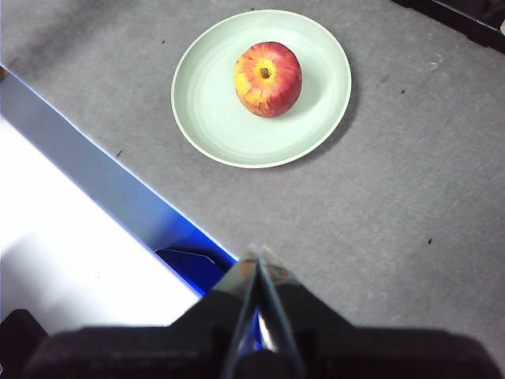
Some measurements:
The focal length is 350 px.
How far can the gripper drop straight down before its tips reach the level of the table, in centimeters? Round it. 22 centimeters
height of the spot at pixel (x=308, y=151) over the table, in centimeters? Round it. 2 centimeters
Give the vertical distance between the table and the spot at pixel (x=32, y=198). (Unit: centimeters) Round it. 0 centimeters
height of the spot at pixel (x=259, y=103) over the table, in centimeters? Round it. 5 centimeters
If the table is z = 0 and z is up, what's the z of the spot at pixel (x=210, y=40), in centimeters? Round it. 2 centimeters
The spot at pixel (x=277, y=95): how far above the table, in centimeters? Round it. 6 centimeters
